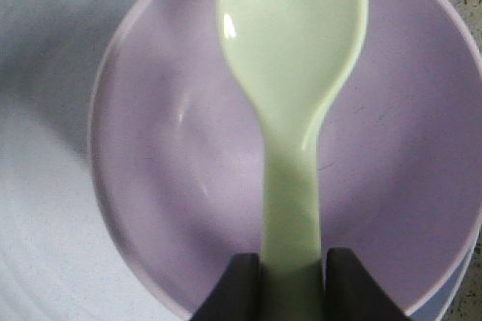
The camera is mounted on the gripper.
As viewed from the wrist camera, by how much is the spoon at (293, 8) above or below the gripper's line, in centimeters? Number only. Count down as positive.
-6.4
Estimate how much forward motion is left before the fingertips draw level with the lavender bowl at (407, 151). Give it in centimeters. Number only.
7.1
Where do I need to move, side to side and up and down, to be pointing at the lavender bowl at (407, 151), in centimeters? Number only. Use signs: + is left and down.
-4.7, -0.8
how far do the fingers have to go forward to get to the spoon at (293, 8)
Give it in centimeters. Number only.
2.7
